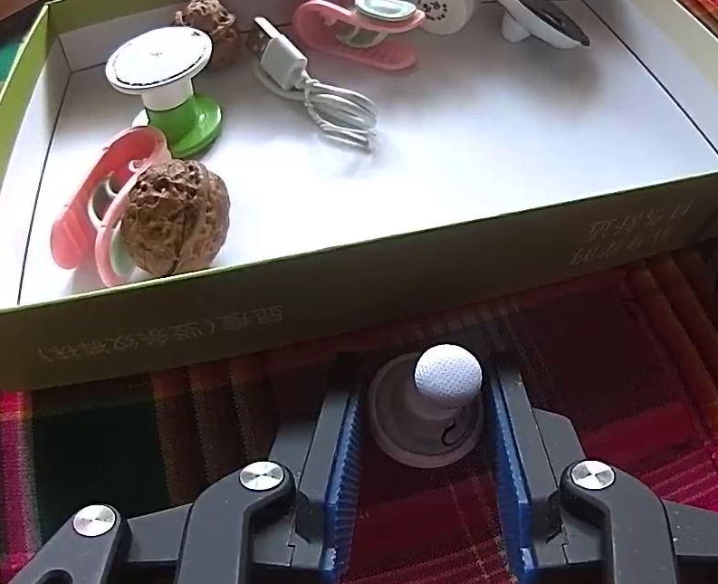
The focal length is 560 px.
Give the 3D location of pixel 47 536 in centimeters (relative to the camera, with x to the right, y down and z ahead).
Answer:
(-7.6, 6.1, 11.1)

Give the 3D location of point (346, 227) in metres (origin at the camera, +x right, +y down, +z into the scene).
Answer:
(-0.004, -0.018, 0.154)

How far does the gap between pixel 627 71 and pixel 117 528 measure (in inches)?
8.75

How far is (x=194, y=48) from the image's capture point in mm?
151

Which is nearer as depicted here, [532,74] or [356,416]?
[356,416]

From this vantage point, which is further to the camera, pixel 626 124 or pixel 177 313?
pixel 626 124

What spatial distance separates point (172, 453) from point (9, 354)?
0.045 metres

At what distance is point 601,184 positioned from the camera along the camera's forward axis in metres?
0.160

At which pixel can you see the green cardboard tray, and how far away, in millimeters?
[261, 319], 120 millimeters

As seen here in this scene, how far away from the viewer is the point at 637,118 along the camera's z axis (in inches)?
6.97

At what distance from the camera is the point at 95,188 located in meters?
0.144

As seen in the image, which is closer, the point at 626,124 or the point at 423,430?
the point at 423,430

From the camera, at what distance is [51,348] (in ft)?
0.366

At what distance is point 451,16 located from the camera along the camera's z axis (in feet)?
0.631

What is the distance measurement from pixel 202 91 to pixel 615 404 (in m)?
0.167

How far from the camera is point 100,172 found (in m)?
0.146

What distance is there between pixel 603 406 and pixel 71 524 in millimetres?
116

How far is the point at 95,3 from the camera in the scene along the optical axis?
0.584 ft
